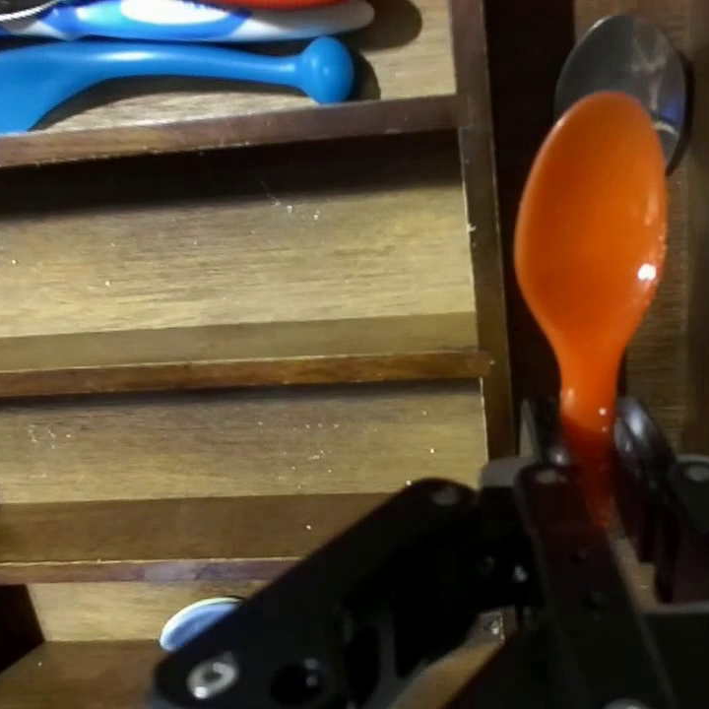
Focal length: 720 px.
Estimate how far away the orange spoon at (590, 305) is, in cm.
15.3
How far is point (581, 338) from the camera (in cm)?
15.5
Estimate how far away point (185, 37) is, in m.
0.216
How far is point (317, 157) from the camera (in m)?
0.242
